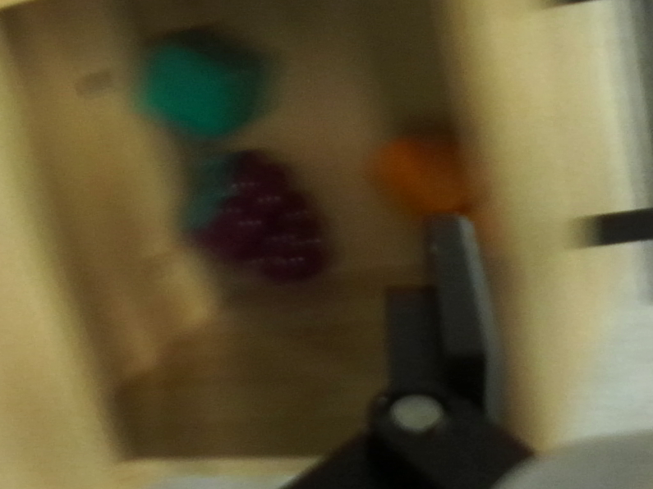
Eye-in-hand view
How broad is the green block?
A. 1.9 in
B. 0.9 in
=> A. 1.9 in
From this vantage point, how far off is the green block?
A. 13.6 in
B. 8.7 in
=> A. 13.6 in
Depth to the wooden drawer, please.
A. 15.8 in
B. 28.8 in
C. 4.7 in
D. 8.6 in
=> D. 8.6 in
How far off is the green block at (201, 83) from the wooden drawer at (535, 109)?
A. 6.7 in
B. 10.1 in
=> A. 6.7 in
